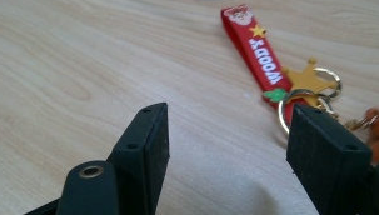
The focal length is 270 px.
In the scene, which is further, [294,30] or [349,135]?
[294,30]

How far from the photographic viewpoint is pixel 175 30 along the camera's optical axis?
18.6cm

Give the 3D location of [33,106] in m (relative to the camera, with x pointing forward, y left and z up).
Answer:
(0.150, 0.083, 0.000)

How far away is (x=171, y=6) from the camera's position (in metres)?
0.20

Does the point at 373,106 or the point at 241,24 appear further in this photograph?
the point at 241,24

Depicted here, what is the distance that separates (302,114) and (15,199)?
4.80 inches

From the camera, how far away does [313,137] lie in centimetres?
8.1

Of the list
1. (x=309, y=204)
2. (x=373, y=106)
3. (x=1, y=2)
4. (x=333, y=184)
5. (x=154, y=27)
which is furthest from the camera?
(x=1, y=2)

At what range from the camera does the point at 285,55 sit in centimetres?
16.9

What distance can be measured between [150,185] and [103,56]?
0.12 m

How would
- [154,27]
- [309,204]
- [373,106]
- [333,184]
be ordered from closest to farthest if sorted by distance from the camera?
[333,184], [309,204], [373,106], [154,27]

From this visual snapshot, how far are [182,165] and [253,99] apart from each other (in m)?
0.06

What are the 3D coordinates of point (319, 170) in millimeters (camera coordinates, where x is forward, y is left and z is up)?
(77, -38, -19)

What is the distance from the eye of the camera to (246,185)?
119 mm

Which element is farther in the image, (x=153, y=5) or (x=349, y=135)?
(x=153, y=5)

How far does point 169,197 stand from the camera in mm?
117

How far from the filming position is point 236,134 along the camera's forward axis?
0.14 meters

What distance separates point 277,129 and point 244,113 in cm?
1.9

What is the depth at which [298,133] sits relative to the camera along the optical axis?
0.298 feet

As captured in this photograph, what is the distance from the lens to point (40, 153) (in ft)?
0.44

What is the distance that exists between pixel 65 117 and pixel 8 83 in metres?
0.05

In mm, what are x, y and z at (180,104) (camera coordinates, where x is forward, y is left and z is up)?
(148, 4, 2)

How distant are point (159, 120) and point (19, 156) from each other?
0.09 m
